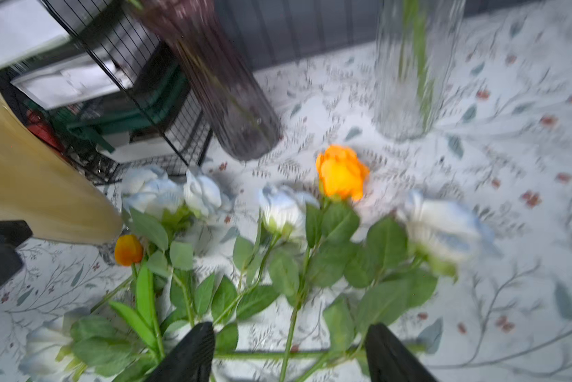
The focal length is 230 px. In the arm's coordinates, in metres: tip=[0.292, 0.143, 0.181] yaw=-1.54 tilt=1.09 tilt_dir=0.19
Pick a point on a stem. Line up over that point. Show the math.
Stem: at (293, 316)
Where the gripper would land: (338, 357)
Error right in the image ≈ -0.039 m
Error up in the image ≈ 0.031 m
Image right, in the arm's axes = (cos(yaw), sin(yaw)) = (cos(-1.54), sin(-1.54)) = (0.031, -1.000)
Image up, in the arm's axes = (-sin(yaw), cos(yaw)) = (1.000, 0.031)
Move = error right × image right + error up × image up = -0.039 × (0.031, -1.000) + 0.031 × (1.000, 0.031) = (0.030, 0.040) m
Goal = tip + move = (0.292, 0.143) + (0.030, 0.040) = (0.322, 0.183) m
Length of the move = √(0.030² + 0.040²) = 0.050 m
Lined up before the move (within 0.02 m)? 0.050 ≥ 0.02, so no
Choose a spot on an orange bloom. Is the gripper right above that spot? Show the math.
Orange bloom: at (342, 171)
Where the gripper would land: (338, 357)
Error right in the image ≈ 0.027 m
Error up in the image ≈ 0.158 m
Image right, in the arm's axes = (cos(yaw), sin(yaw)) = (cos(-1.54), sin(-1.54)) = (0.031, -1.000)
Image up, in the arm's axes = (-sin(yaw), cos(yaw)) = (1.000, 0.031)
Move = error right × image right + error up × image up = 0.027 × (0.031, -1.000) + 0.158 × (1.000, 0.031) = (0.159, -0.022) m
Goal = tip + move = (0.292, 0.143) + (0.159, -0.022) = (0.451, 0.121) m
Length of the move = √(0.159² + (-0.022)²) = 0.161 m
Lined up (within 0.02 m)? 0.161 ≥ 0.02, so no
